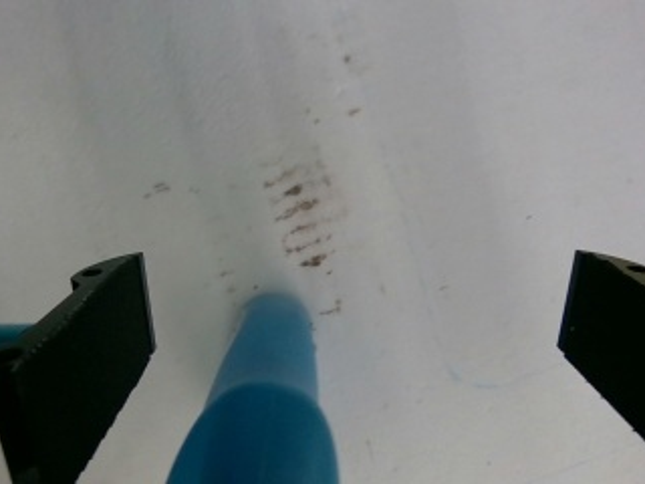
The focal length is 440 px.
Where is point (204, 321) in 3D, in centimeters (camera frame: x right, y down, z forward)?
(-7.4, 5.0, 27.2)

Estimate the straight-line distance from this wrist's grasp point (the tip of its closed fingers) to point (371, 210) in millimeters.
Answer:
166

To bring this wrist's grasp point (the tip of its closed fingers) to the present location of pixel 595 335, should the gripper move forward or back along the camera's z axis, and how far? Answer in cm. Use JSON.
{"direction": "back", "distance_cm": 2.4}

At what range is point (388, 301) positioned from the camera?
0.28 meters

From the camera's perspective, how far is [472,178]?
0.28 m

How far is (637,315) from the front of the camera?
0.258ft

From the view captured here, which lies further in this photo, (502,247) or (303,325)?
(502,247)

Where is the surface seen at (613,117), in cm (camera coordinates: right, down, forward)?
(18.5, -7.9, 28.3)

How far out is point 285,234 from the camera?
271 mm

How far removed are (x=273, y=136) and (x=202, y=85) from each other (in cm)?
5.1

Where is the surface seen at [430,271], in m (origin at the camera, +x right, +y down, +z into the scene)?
(0.068, 0.019, 0.281)

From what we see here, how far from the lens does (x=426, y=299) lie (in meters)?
0.28

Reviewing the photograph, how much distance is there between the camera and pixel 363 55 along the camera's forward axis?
0.27 m

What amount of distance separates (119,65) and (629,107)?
0.32 m

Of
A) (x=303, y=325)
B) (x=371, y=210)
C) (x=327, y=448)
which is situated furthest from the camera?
(x=371, y=210)

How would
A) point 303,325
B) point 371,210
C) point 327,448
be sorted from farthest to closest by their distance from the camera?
point 371,210, point 303,325, point 327,448

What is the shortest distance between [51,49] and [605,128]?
34.4cm

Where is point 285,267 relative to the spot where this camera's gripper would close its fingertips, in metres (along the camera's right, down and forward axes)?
(-0.028, 0.009, 0.160)

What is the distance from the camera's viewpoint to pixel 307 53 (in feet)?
0.86

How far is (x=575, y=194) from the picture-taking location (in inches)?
11.21

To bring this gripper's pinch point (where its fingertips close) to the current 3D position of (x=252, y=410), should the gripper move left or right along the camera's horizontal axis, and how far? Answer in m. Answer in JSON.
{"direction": "left", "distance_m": 0.025}

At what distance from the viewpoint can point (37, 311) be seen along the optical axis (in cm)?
26.3

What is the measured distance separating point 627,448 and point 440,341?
0.499 ft

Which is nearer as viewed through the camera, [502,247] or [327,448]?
[327,448]

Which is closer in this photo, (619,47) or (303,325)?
(303,325)

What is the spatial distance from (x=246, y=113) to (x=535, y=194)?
188 millimetres

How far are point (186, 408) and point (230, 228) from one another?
0.388 ft
